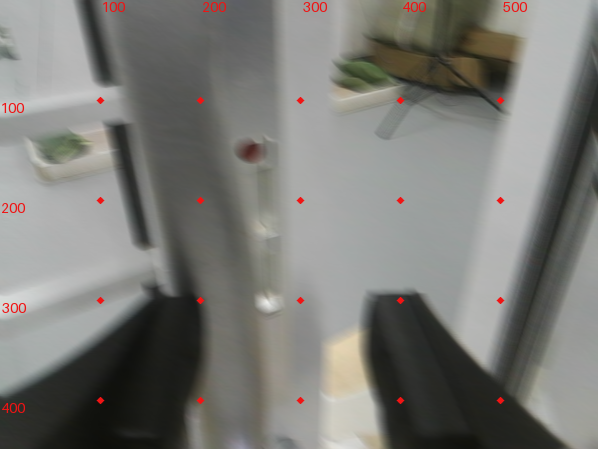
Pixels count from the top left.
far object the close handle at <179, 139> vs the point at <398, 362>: The close handle at <179, 139>
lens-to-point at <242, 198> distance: 12.4 cm
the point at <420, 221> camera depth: 195.7 cm
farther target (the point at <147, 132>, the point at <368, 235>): The point at <368, 235>
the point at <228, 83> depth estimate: 21.5 cm
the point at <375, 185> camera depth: 226.9 cm
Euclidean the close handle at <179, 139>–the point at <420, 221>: 194.0 cm
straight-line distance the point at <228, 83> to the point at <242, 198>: 10.7 cm
